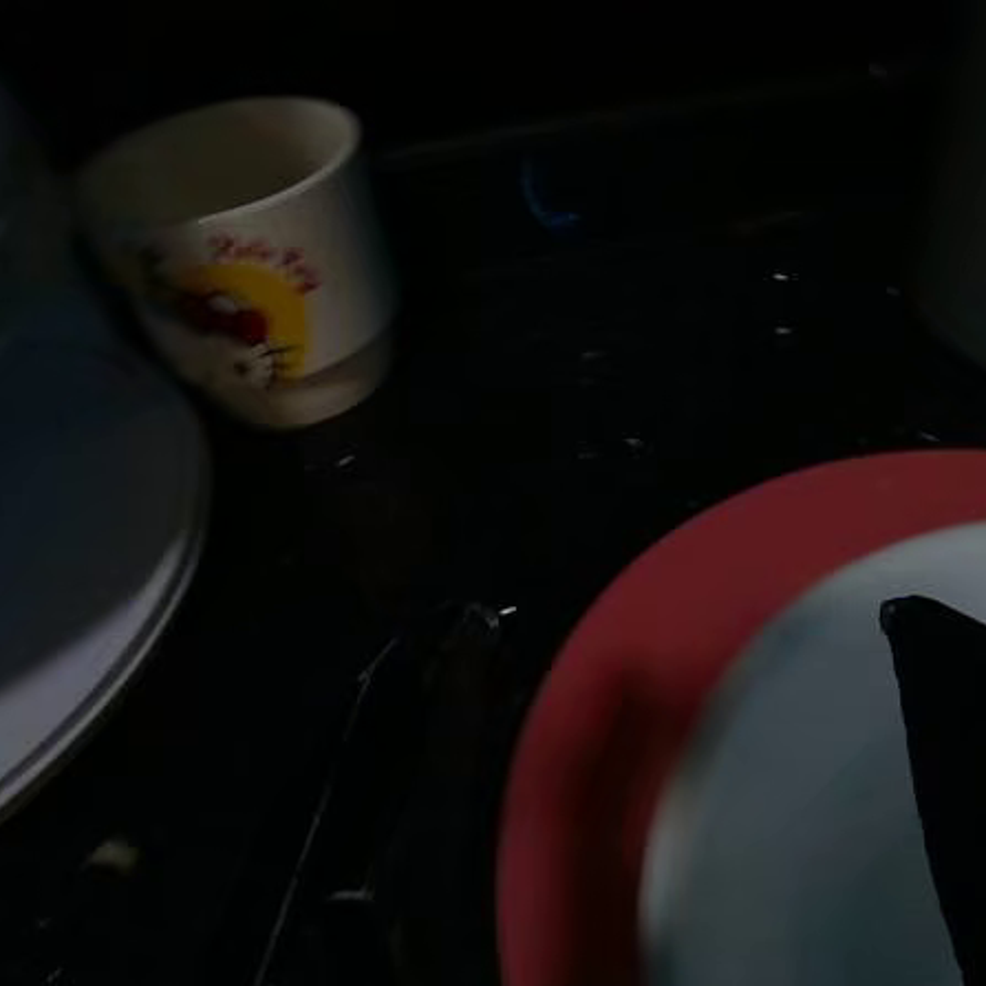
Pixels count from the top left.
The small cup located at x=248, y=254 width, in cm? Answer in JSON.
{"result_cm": 7}
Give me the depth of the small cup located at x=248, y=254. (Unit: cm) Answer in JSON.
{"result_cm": 25}
